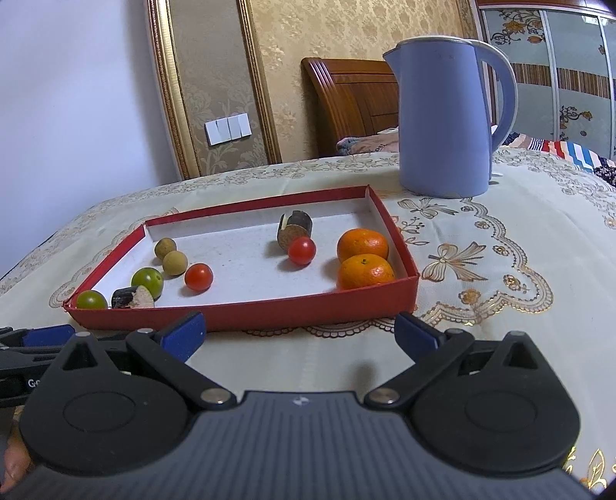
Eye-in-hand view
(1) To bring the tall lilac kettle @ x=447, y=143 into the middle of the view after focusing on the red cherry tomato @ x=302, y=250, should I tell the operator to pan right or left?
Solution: Right
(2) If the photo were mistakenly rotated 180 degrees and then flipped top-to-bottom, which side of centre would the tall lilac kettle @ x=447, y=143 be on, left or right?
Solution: Left
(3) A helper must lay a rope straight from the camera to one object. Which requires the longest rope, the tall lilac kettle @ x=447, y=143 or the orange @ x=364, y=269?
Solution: The tall lilac kettle
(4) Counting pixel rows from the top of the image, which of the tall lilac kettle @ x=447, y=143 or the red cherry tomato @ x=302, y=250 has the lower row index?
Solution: The tall lilac kettle
